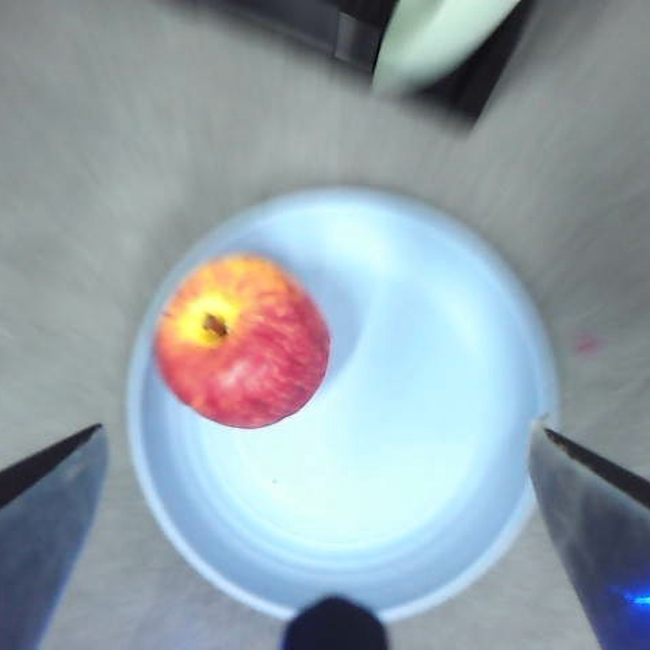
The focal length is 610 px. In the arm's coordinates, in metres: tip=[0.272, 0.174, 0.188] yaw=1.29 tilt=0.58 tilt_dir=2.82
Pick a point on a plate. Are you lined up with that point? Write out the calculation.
Plate: pixel (383, 494)
Spot straight below the gripper: (310, 445)
Gap right in the image ≈ 0.038 m
Gap up in the image ≈ -0.024 m
Image right, in the arm's axes = (cos(yaw), sin(yaw)) = (cos(1.29), sin(1.29)) = (0.277, 0.961)
Image up, in the arm's axes = (-sin(yaw), cos(yaw)) = (-0.961, 0.277)
Move = gap right × image right + gap up × image up = 0.038 × (0.277, 0.961) + (-0.024) × (-0.961, 0.277) = (0.034, 0.030) m
Goal = tip + move = (0.272, 0.174) + (0.034, 0.030) = (0.306, 0.204) m
Length of the move = √(0.034² + 0.030²) = 0.045 m
Lined up (within 0.02 m)? 0.045 ≥ 0.02, so no
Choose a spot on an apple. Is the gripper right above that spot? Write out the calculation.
Apple: pixel (241, 348)
Spot straight below the gripper: (310, 445)
Gap right in the image ≈ -0.029 m
Gap up in the image ≈ 0.037 m
Image right, in the arm's axes = (cos(yaw), sin(yaw)) = (cos(1.29), sin(1.29)) = (0.277, 0.961)
Image up, in the arm's axes = (-sin(yaw), cos(yaw)) = (-0.961, 0.277)
Move = gap right × image right + gap up × image up = -0.029 × (0.277, 0.961) + 0.037 × (-0.961, 0.277) = (-0.044, -0.018) m
Goal = tip + move = (0.272, 0.174) + (-0.044, -0.018) = (0.228, 0.156) m
Length of the move = √((-0.044)² + (-0.018)²) = 0.048 m
Lined up (within 0.02 m)? 0.048 ≥ 0.02, so no
